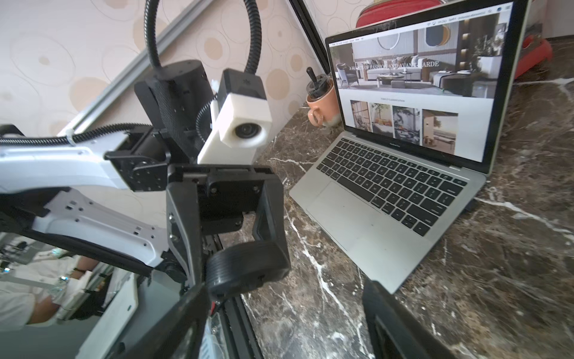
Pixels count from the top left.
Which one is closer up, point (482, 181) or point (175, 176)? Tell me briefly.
That would be point (175, 176).
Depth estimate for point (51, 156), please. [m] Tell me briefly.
The depth is 0.238 metres.
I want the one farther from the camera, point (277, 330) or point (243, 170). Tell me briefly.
Farther: point (277, 330)
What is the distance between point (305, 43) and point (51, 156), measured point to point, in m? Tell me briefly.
The distance is about 0.800 metres.
